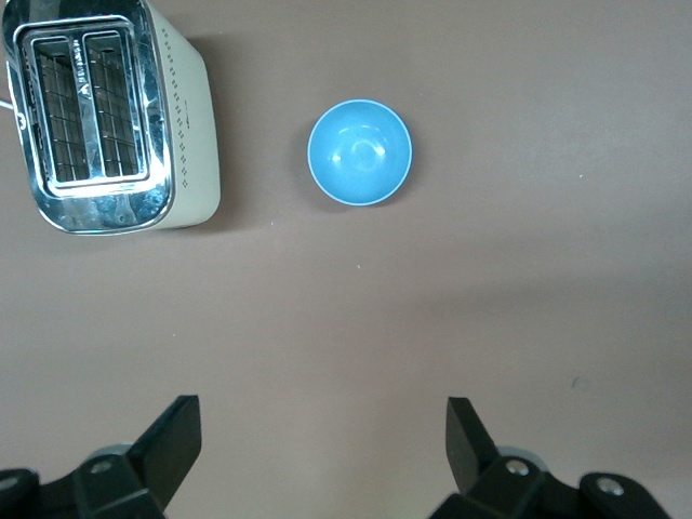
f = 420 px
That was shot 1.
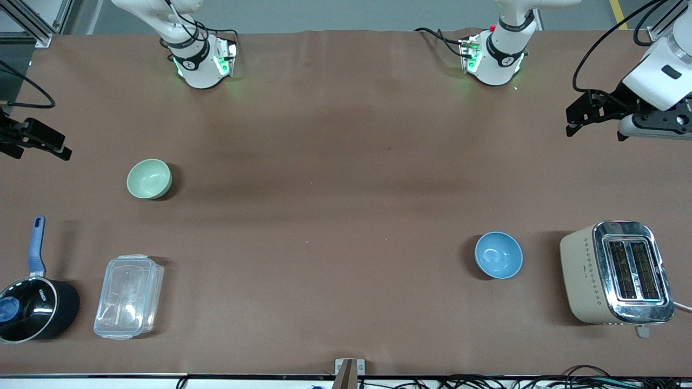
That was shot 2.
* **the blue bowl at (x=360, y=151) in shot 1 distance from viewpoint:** 58.4 cm
